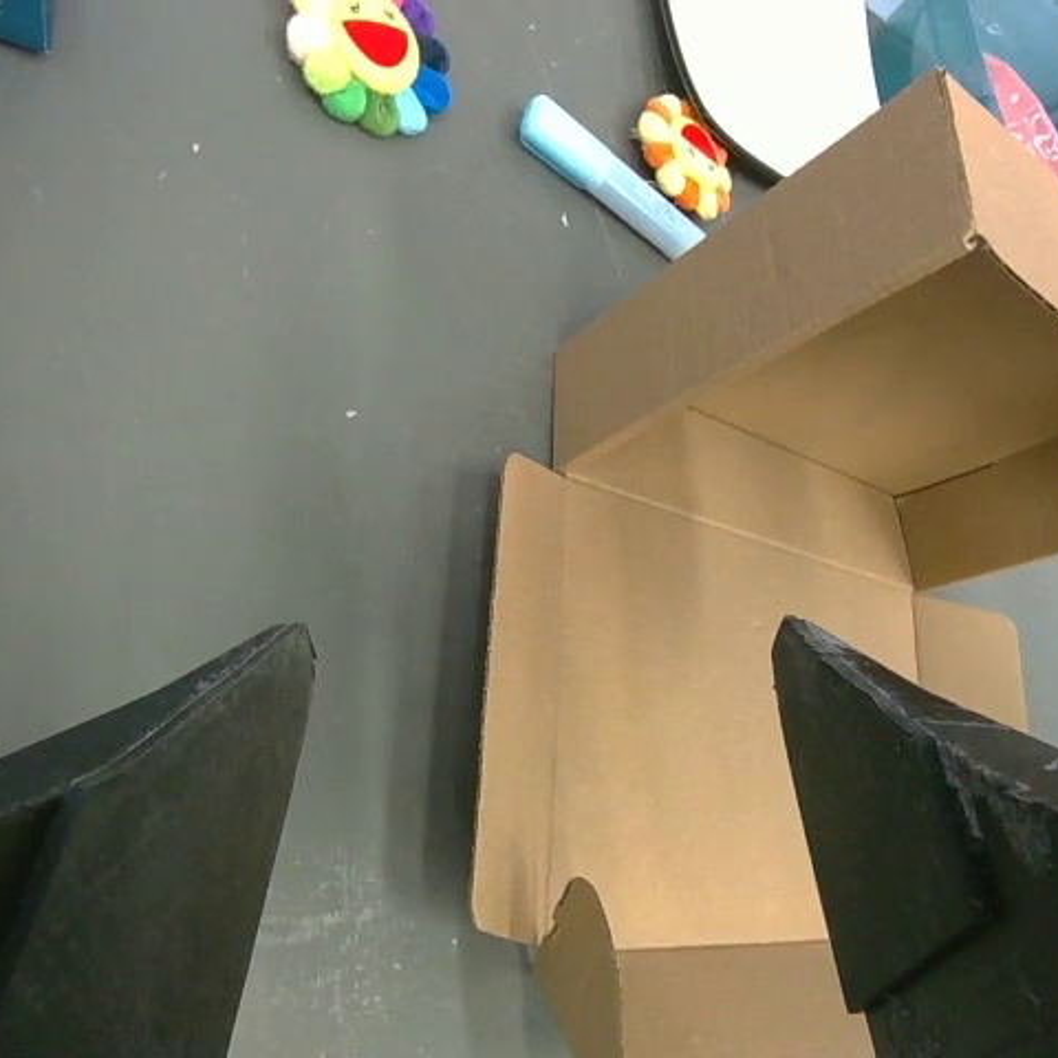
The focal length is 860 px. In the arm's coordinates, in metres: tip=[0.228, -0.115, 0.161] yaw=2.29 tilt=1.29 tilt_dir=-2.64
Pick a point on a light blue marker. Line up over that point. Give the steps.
Light blue marker: pixel (554, 133)
Spot straight below the gripper: (256, 727)
Offset right in the image ≈ 0.098 m
Offset up in the image ≈ 0.268 m
Image right, in the arm's axes = (cos(yaw), sin(yaw)) = (cos(2.29), sin(2.29)) = (-0.659, 0.752)
Image up, in the arm's axes = (-sin(yaw), cos(yaw)) = (-0.752, -0.659)
Move = offset right × image right + offset up × image up = 0.098 × (-0.659, 0.752) + 0.268 × (-0.752, -0.659) = (-0.266, -0.103) m
New position = tip + move = (0.228, -0.115) + (-0.266, -0.103) = (-0.038, -0.218) m
Distance to move = √((-0.266)² + (-0.103)²) = 0.285 m
Lined up before the move (within 0.02 m)? 0.285 ≥ 0.02, so no
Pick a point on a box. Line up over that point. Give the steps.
Box: pixel (823, 424)
Spot straight below the gripper: (256, 727)
Offset right in the image ≈ 0.252 m
Offset up in the image ≈ 0.161 m
Image right, in the arm's axes = (cos(yaw), sin(yaw)) = (cos(2.29), sin(2.29)) = (-0.659, 0.752)
Image up, in the arm's axes = (-sin(yaw), cos(yaw)) = (-0.752, -0.659)
Move = offset right × image right + offset up × image up = 0.252 × (-0.659, 0.752) + 0.161 × (-0.752, -0.659) = (-0.287, 0.083) m
New position = tip + move = (0.228, -0.115) + (-0.287, 0.083) = (-0.059, -0.032) m
Distance to move = √((-0.287)² + 0.083²) = 0.299 m
Lined up before the move (within 0.02 m)? 0.299 ≥ 0.02, so no
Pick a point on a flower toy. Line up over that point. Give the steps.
Flower toy: pixel (373, 60)
Spot straight below the gripper: (256, 727)
Offset right in the image ≈ 0.009 m
Offset up in the image ≈ 0.254 m
Image right, in the arm's axes = (cos(yaw), sin(yaw)) = (cos(2.29), sin(2.29)) = (-0.659, 0.752)
Image up, in the arm's axes = (-sin(yaw), cos(yaw)) = (-0.752, -0.659)
Move = offset right × image right + offset up × image up = 0.009 × (-0.659, 0.752) + 0.254 × (-0.752, -0.659) = (-0.197, -0.161) m
New position = tip + move = (0.228, -0.115) + (-0.197, -0.161) = (0.031, -0.276) m
Distance to move = √((-0.197)² + (-0.161)²) = 0.254 m
Lined up before the move (within 0.02 m)? 0.254 ≥ 0.02, so no
